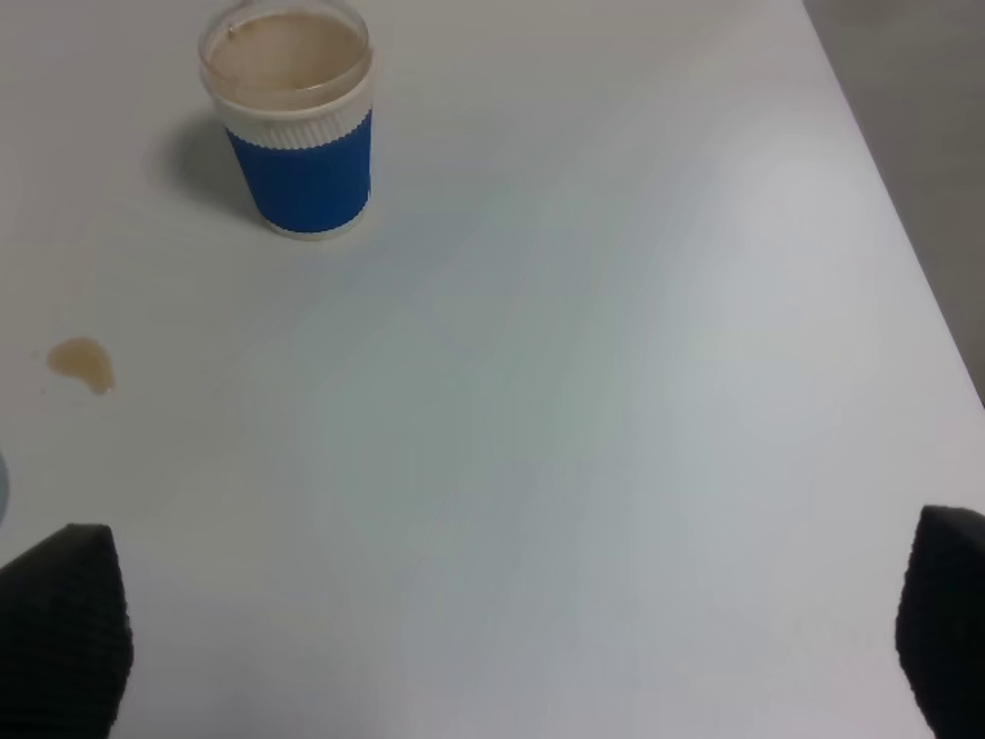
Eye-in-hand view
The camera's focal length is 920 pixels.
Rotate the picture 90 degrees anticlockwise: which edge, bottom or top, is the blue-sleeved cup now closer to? Bottom.
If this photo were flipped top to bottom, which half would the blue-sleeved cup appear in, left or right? Left.
